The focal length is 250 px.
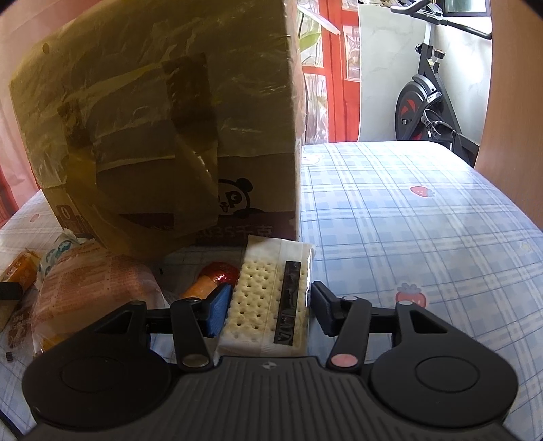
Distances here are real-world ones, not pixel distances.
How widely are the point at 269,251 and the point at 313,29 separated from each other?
54.7 centimetres

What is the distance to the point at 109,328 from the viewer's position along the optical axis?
0.223ft

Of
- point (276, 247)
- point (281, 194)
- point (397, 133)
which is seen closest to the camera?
point (276, 247)

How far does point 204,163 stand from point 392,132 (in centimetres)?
159.3

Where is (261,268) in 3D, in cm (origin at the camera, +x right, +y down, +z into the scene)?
(-0.4, 2.3, 13.3)

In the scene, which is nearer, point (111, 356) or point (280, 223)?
point (111, 356)

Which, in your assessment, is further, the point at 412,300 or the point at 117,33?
the point at 412,300

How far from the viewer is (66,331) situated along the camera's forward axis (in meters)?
0.10

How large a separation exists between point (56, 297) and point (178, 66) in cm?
15.9

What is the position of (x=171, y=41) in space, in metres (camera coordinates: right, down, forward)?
(-0.057, -0.107, 0.110)

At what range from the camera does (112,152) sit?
6.33 inches

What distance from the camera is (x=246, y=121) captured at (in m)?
0.14

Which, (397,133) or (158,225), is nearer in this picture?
(158,225)

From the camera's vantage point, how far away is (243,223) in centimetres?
19.2

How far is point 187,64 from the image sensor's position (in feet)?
0.39

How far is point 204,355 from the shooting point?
5.9cm

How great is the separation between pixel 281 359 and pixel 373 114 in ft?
5.36

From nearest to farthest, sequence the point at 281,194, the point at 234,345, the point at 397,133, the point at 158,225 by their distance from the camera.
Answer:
the point at 234,345 < the point at 281,194 < the point at 158,225 < the point at 397,133

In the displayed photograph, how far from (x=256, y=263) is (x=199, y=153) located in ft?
0.25

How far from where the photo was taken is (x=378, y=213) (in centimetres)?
22.9

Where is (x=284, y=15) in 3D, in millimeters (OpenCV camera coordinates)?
(9, -113, 102)

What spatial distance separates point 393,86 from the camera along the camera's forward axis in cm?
124.6

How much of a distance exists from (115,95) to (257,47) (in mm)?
100
